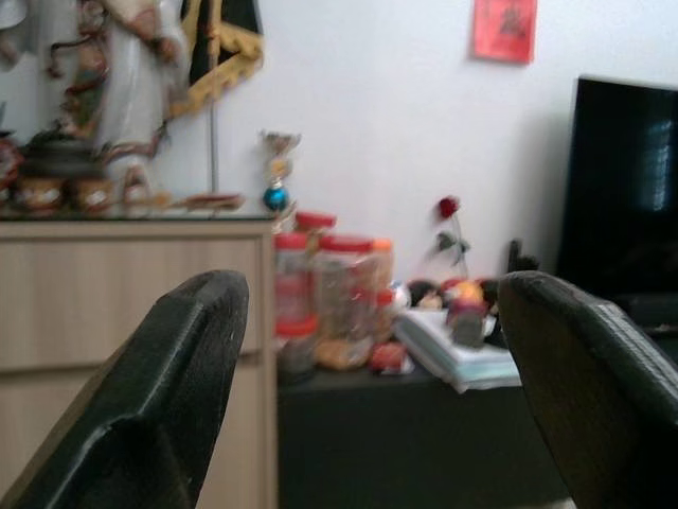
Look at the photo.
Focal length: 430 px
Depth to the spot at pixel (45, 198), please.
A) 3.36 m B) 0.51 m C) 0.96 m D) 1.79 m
B

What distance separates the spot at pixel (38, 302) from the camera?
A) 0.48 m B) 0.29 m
A

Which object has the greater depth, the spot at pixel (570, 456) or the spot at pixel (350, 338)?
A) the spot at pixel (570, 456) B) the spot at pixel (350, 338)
B

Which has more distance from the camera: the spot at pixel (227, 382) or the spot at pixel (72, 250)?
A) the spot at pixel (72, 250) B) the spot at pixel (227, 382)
A

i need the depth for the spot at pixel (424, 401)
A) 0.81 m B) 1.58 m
A

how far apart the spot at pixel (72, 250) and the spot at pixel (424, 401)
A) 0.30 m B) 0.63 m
B

